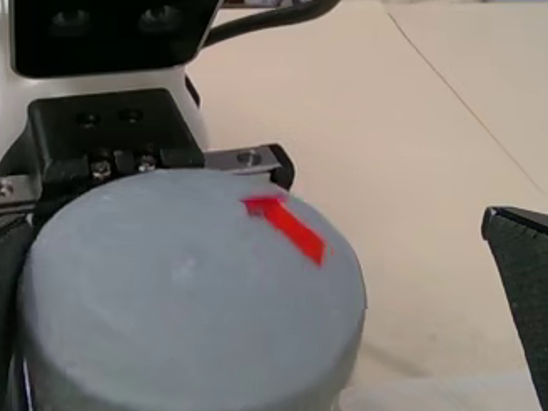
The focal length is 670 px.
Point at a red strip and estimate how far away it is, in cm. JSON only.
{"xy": [269, 208], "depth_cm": 10.0}
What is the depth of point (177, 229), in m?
0.096
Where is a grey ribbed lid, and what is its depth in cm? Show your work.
Position in the image: (184, 333)
Edge pixels: (22, 288), (359, 336)
Apparent size = sqrt((359 - 22)^2 + (336 - 288)^2) = 340 px
Real size ≈ 4.5 cm
Depth = focal length * real size / apparent size = 670 * 4.5 / 340 = 8.9 cm
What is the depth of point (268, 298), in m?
0.086
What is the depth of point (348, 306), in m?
0.086
